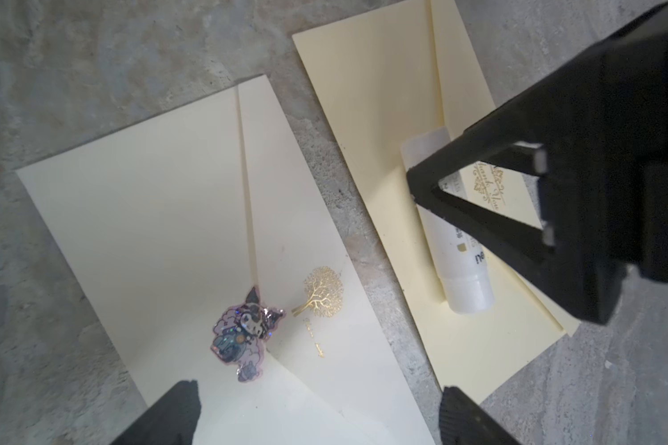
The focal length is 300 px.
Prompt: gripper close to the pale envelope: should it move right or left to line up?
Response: left

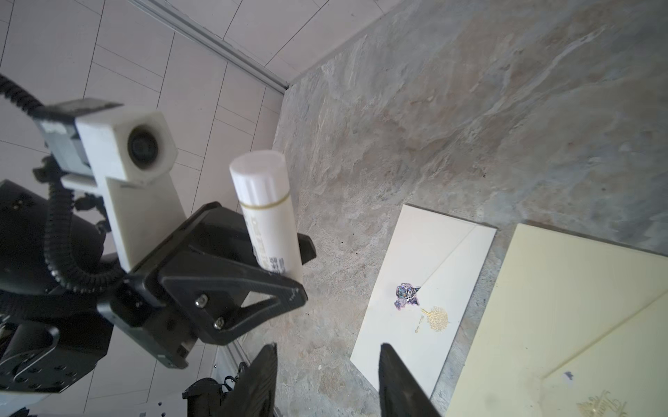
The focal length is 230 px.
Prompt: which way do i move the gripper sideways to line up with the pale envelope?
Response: right

